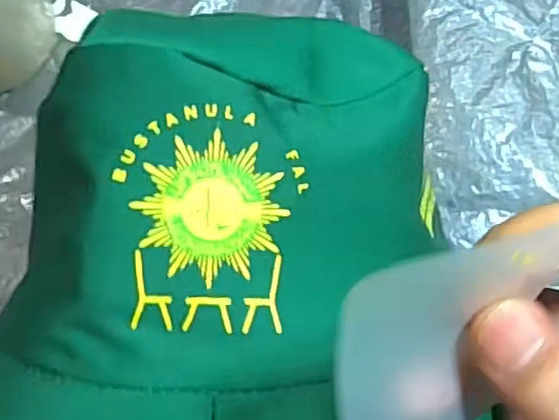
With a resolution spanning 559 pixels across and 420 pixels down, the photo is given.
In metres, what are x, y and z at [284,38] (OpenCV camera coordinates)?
(0.003, -0.050, 0.192)

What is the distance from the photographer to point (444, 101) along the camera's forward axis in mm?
385

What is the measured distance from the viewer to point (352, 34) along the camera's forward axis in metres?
0.203

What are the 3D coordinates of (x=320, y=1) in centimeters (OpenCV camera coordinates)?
(2.8, -13.0, 40.7)

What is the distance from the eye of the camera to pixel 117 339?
0.174 metres

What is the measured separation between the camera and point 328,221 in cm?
17.9

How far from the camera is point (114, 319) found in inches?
6.84

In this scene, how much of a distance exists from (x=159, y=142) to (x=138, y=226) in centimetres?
2.2

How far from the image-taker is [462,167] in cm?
37.7

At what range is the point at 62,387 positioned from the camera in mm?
179

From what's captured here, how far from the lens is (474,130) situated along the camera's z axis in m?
0.379

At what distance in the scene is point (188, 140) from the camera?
0.172 m

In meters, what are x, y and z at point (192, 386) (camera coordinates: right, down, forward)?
(-0.022, 0.046, 0.177)

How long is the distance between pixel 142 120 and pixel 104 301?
0.047 m

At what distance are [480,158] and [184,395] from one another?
0.847ft
